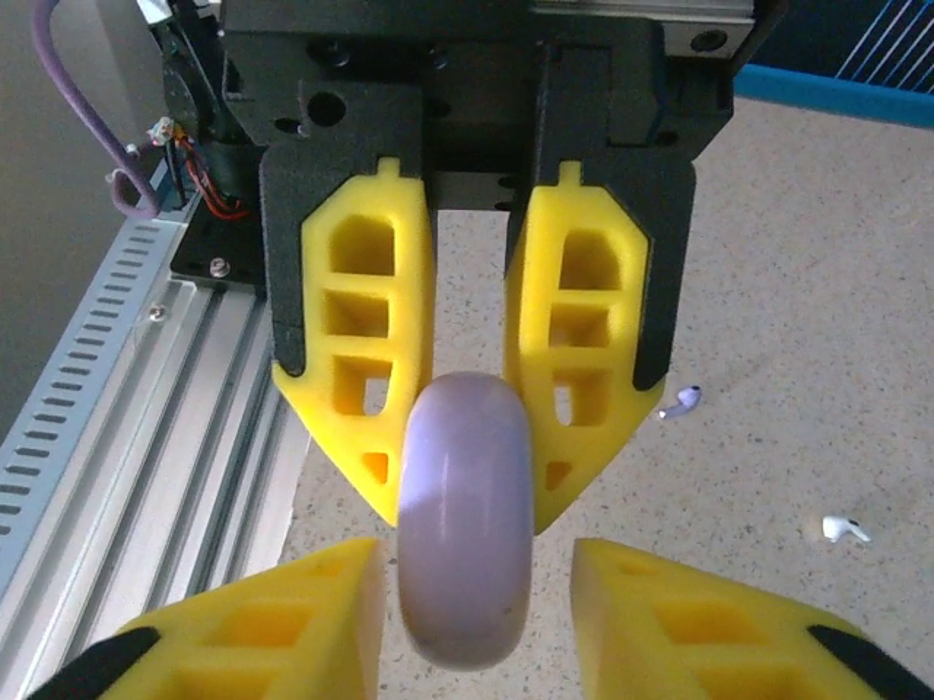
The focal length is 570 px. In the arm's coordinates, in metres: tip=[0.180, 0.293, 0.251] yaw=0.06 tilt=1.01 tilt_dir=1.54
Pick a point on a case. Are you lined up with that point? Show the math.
Case: at (463, 527)
Where the gripper would land if lowered straight down: (477, 567)
Error right in the image ≈ -0.004 m
Error up in the image ≈ 0.002 m
Image right, in the arm's axes = (cos(yaw), sin(yaw)) = (cos(0.06), sin(0.06)) = (0.998, 0.060)
Image up, in the arm's axes = (-sin(yaw), cos(yaw)) = (-0.060, 0.998)
Move = error right × image right + error up × image up = -0.004 × (0.998, 0.060) + 0.002 × (-0.060, 0.998) = (-0.004, 0.002) m
Goal = tip + move = (0.180, 0.293) + (-0.004, 0.002) = (0.176, 0.295) m
Distance to move = √((-0.004)² + 0.002²) = 0.004 m
Lined up (within 0.02 m)? 0.004 < 0.02, so yes
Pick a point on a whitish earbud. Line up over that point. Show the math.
Whitish earbud: at (841, 530)
Where the gripper would land if lowered straight down: (477, 567)
Error right in the image ≈ 0.263 m
Error up in the image ≈ 0.070 m
Image right, in the arm's axes = (cos(yaw), sin(yaw)) = (cos(0.06), sin(0.06)) = (0.998, 0.060)
Image up, in the arm's axes = (-sin(yaw), cos(yaw)) = (-0.060, 0.998)
Move = error right × image right + error up × image up = 0.263 × (0.998, 0.060) + 0.070 × (-0.060, 0.998) = (0.258, 0.086) m
Goal = tip + move = (0.180, 0.293) + (0.258, 0.086) = (0.438, 0.379) m
Distance to move = √(0.258² + 0.086²) = 0.272 m
Already lined up (within 0.02 m)? 0.272 ≥ 0.02, so no
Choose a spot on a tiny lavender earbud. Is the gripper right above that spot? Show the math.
Tiny lavender earbud: at (682, 400)
Where the gripper would land if lowered straight down: (477, 567)
Error right in the image ≈ 0.177 m
Error up in the image ≈ 0.157 m
Image right, in the arm's axes = (cos(yaw), sin(yaw)) = (cos(0.06), sin(0.06)) = (0.998, 0.060)
Image up, in the arm's axes = (-sin(yaw), cos(yaw)) = (-0.060, 0.998)
Move = error right × image right + error up × image up = 0.177 × (0.998, 0.060) + 0.157 × (-0.060, 0.998) = (0.167, 0.167) m
Goal = tip + move = (0.180, 0.293) + (0.167, 0.167) = (0.347, 0.460) m
Distance to move = √(0.167² + 0.167²) = 0.236 m
Lined up (within 0.02 m)? 0.236 ≥ 0.02, so no
